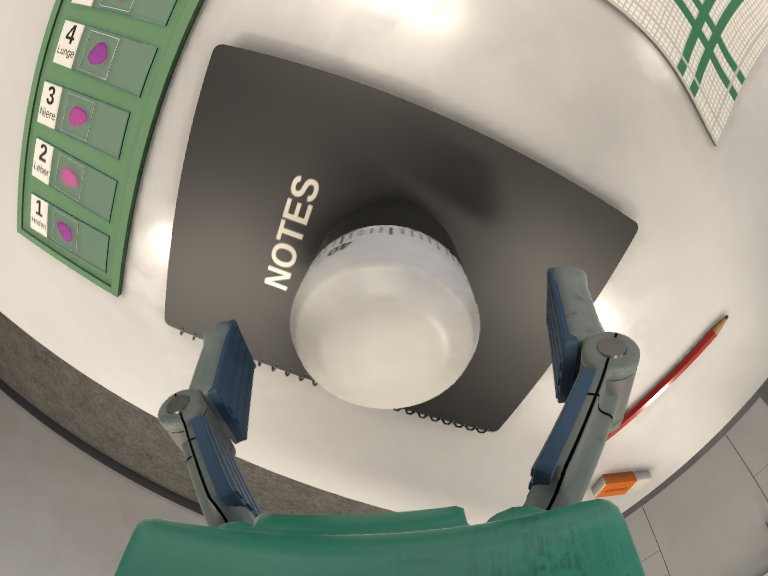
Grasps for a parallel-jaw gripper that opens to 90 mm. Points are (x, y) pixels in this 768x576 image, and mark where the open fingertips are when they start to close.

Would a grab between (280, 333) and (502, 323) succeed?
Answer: Yes

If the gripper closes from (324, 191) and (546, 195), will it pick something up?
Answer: No

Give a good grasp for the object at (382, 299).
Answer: [[278, 291], [494, 303]]

